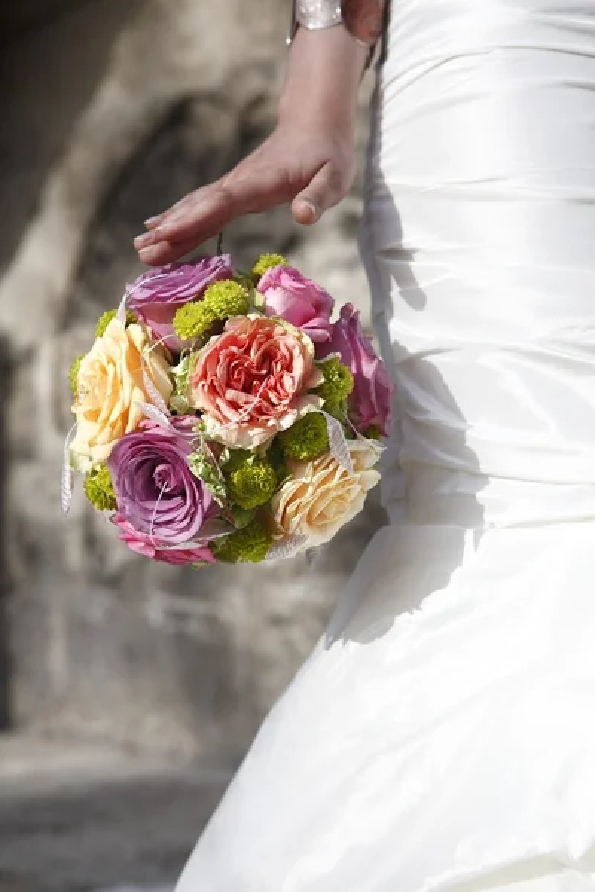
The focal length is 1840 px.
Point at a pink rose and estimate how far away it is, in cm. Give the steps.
Pixel: (253, 381)
Endpoints: (208, 433), (298, 329)
Size in the image = √((298 − 208)² + (433 − 329)²) = 138 px
True size ≈ 8.9 cm
Depth = focal length × true size ÷ size in the image = 1840 × 8.9 ÷ 138 = 118.7 cm
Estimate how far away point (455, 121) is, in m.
1.286
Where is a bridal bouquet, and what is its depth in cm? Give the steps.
Pixel: (226, 415)
Endpoints: (66, 457), (384, 370)
Size in the image = √((384 − 66)² + (457 − 370)²) = 330 px
True size ≈ 21.8 cm
Depth = focal length × true size ÷ size in the image = 1840 × 21.8 ÷ 330 = 121.6 cm
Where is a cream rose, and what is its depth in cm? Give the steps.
Pixel: (115, 390)
Endpoints: (81, 470), (142, 326)
Size in the image = √((142 − 81)² + (470 − 326)²) = 156 px
True size ≈ 10.4 cm
Depth = focal length × true size ÷ size in the image = 1840 × 10.4 ÷ 156 = 122.7 cm
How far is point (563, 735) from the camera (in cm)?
112.3
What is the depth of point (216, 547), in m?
1.235
